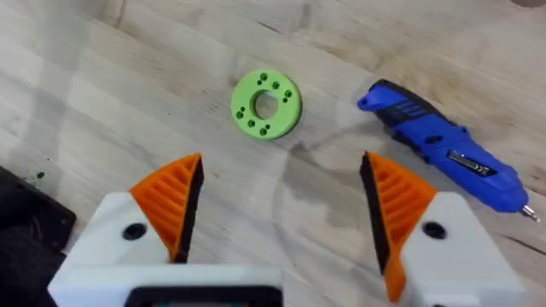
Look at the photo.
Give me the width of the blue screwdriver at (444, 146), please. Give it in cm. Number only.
4.9
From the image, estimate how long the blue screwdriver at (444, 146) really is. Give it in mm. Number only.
200
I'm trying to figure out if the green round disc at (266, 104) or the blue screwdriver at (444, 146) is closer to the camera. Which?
blue screwdriver
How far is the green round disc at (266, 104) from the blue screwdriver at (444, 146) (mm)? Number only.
215
